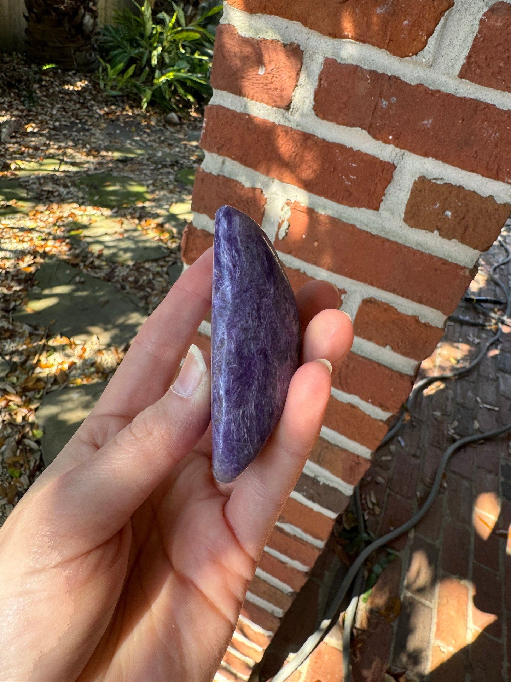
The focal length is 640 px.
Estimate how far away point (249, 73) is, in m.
0.587
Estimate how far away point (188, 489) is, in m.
0.646
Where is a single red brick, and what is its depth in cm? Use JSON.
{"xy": [372, 260], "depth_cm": 61.4}
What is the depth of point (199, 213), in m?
0.688
